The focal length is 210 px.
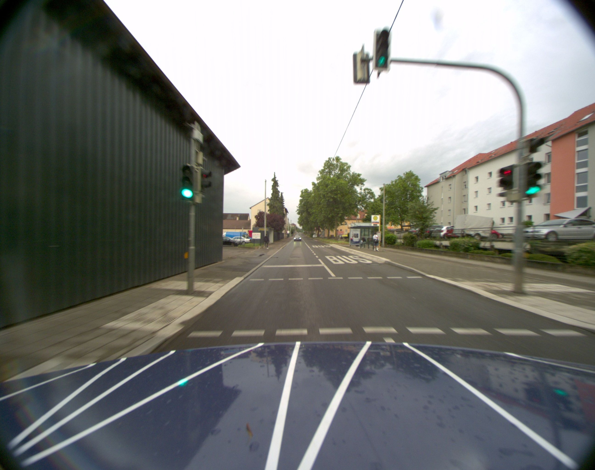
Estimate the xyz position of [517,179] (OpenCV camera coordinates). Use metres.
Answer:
(5.41, -1.42, 5.17)

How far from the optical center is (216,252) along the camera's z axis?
1086 cm

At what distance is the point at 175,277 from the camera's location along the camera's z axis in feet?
23.7

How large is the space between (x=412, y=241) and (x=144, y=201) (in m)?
24.0

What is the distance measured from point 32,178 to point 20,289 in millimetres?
1736

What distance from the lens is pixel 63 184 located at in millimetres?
3783

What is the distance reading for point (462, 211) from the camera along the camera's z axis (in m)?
42.2

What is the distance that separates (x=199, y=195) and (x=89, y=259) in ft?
8.28

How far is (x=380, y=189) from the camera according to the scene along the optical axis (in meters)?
58.5

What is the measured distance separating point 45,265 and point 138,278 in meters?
2.13

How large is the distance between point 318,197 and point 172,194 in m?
33.5

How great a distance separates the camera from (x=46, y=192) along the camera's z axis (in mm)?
3517

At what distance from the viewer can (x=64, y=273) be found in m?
3.84

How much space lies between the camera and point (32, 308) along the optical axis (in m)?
3.36

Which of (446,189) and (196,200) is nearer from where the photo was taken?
(196,200)

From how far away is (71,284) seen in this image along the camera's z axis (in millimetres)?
3918

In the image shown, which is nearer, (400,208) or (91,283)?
(91,283)

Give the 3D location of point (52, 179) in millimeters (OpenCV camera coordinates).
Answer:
(-4288, -1016, 3645)

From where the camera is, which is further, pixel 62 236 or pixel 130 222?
pixel 130 222

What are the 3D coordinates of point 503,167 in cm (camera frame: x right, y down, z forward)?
(3266, -1114, 3338)

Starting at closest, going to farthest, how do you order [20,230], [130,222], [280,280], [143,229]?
1. [20,230]
2. [130,222]
3. [143,229]
4. [280,280]

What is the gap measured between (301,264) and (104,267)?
337 inches

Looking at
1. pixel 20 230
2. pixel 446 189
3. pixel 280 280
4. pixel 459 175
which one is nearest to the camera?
pixel 20 230
